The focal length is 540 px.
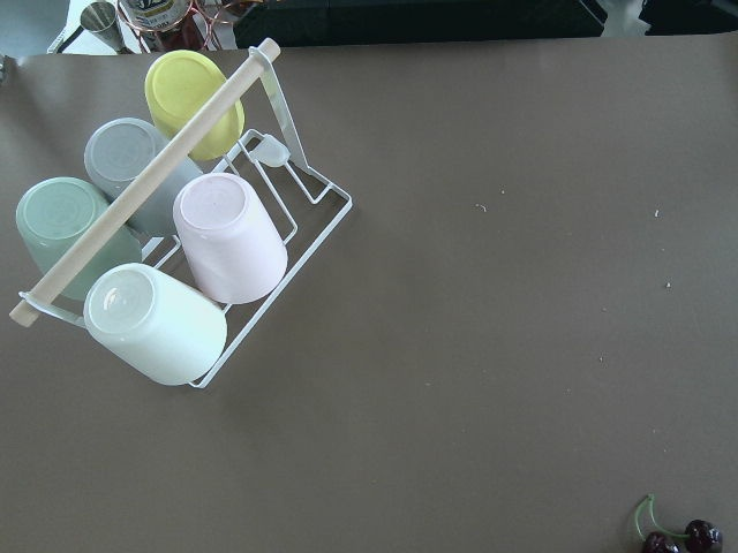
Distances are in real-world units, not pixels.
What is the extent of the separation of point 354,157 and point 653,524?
423 millimetres

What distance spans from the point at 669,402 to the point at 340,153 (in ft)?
1.252

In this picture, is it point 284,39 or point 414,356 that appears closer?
point 414,356

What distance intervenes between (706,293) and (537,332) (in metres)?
0.161

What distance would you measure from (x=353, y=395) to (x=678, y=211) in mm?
356

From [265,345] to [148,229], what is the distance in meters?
0.145

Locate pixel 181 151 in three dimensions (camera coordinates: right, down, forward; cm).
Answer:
(-12.5, -8.5, 35.8)

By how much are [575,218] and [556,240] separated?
3.0 centimetres

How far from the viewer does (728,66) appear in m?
0.552

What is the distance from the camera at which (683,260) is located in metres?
0.501

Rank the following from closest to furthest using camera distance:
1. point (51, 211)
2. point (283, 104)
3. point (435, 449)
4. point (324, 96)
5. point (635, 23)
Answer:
point (51, 211)
point (283, 104)
point (435, 449)
point (324, 96)
point (635, 23)

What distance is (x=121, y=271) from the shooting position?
0.348 metres

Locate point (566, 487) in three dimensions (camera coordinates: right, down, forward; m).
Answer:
(0.166, 0.176, 0.452)

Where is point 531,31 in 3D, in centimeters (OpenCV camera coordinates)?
(17.1, -26.3, 56.8)

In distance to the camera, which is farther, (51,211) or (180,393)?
(180,393)

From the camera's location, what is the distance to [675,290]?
0.494 meters

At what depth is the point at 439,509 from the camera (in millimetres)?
450

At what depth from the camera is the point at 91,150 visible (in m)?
0.368

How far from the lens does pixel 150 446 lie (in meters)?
0.473

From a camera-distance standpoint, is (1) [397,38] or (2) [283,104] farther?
(1) [397,38]

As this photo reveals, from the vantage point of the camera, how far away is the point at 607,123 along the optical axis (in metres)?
0.541

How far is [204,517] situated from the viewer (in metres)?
0.456

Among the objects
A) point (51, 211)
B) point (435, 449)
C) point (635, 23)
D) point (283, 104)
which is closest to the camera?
point (51, 211)
